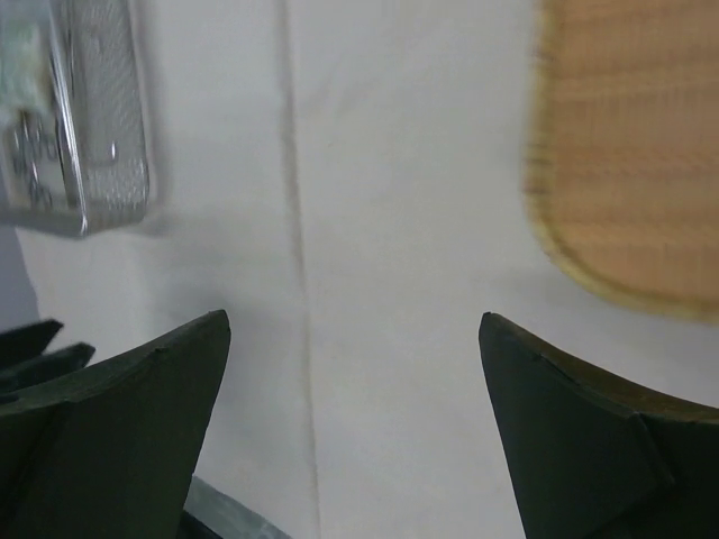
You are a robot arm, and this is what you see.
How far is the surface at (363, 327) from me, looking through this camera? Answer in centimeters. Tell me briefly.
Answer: The camera sees the surface at (363, 327) at a depth of 30.8 cm.
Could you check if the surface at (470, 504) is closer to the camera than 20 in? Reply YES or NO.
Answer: YES
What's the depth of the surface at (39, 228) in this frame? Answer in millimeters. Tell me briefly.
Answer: The z-distance from the camera to the surface at (39, 228) is 467 mm.
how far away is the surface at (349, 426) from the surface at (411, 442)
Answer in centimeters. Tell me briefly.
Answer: The distance from the surface at (411, 442) to the surface at (349, 426) is 5.4 cm.
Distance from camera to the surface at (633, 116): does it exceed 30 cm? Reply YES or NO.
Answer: NO
